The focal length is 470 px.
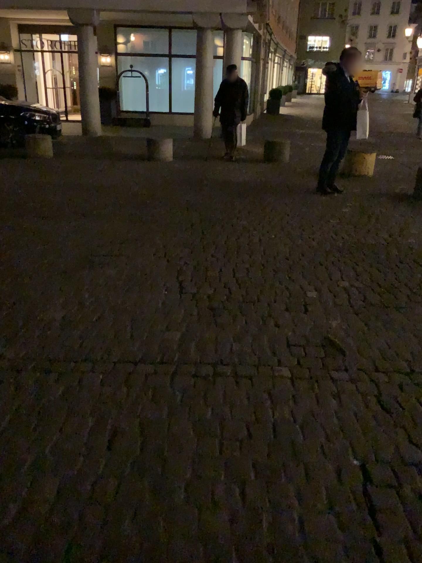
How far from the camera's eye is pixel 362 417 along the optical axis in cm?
192

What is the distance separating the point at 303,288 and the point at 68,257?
5.91 ft

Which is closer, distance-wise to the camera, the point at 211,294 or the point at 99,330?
the point at 99,330

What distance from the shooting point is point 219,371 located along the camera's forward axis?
2.21 meters

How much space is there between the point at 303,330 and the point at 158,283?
1063 mm

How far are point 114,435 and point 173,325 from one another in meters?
0.92

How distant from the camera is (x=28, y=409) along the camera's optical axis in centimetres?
190

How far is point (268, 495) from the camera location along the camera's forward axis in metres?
1.54

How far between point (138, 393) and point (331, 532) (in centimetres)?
95

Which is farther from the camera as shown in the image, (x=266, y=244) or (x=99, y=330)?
(x=266, y=244)

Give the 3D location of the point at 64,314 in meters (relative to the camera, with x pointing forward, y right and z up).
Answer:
(2.70, -0.85, -0.23)

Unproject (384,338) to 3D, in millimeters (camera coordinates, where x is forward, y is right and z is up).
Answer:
(2576, 962, -349)

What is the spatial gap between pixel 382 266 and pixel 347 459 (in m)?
2.22

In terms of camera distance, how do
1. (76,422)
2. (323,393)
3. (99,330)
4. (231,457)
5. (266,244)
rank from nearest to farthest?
1. (231,457)
2. (76,422)
3. (323,393)
4. (99,330)
5. (266,244)

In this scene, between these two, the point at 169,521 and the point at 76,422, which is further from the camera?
the point at 76,422

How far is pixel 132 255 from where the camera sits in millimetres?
3703

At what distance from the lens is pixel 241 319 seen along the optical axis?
2738 mm

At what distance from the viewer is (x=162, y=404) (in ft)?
6.44

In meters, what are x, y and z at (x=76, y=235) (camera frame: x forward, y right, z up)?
(4.16, -1.18, 0.36)

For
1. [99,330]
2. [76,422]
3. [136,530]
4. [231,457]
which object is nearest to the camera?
[136,530]

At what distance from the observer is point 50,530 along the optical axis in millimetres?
1390

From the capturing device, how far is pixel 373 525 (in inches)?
56.8

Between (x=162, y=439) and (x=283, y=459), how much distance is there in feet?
1.49
